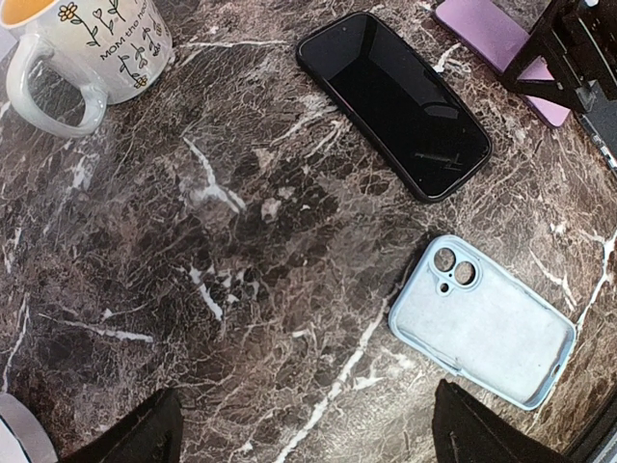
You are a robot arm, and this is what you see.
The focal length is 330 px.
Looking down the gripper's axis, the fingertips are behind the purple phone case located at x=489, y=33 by 8.1 inches.
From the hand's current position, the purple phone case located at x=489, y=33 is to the right.
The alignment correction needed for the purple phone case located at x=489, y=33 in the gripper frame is 6.2 inches right and 6.1 inches up.
